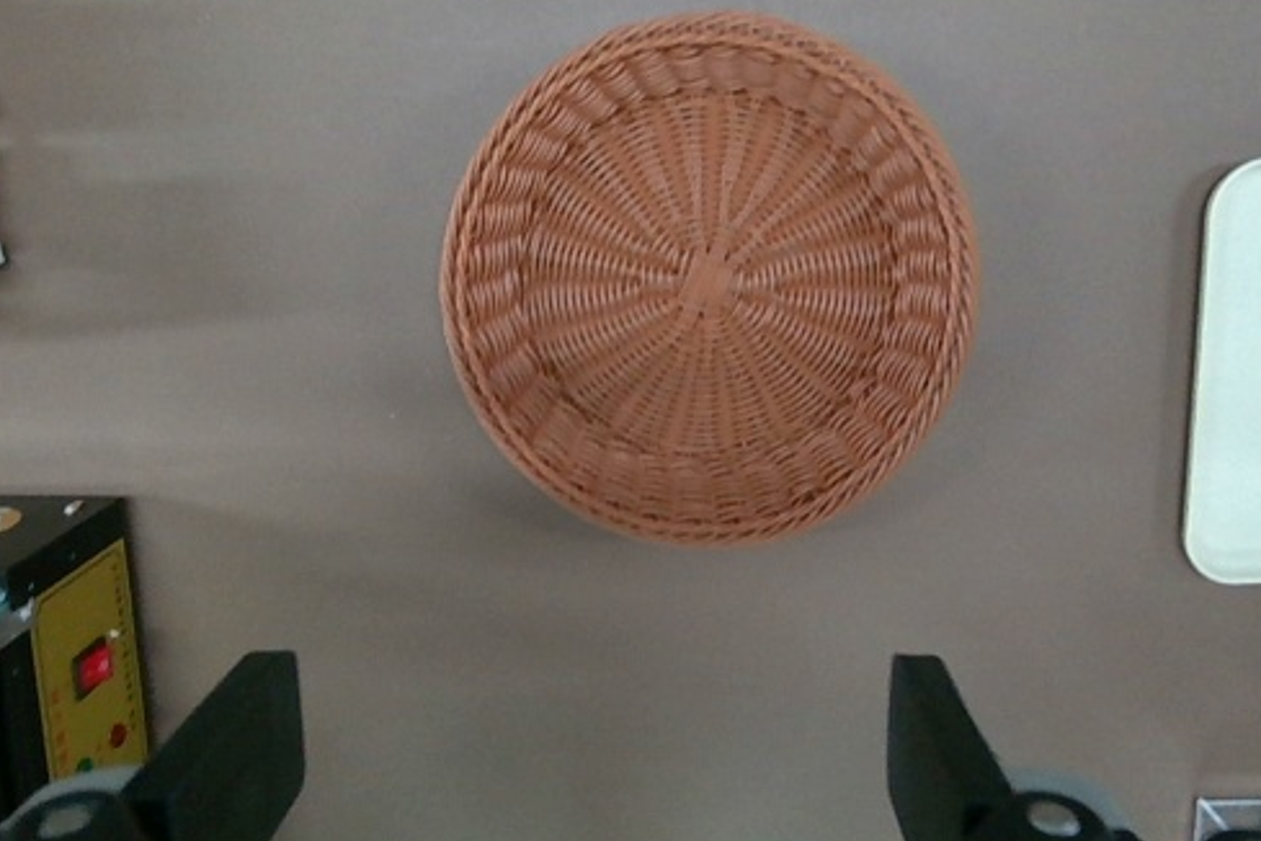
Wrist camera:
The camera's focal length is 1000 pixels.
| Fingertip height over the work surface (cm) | 45 |
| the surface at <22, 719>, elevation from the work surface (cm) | 12 |
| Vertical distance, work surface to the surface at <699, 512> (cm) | 4 |
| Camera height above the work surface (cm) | 60 |
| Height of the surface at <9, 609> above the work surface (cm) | 12 |
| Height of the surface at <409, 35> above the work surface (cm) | 0 |
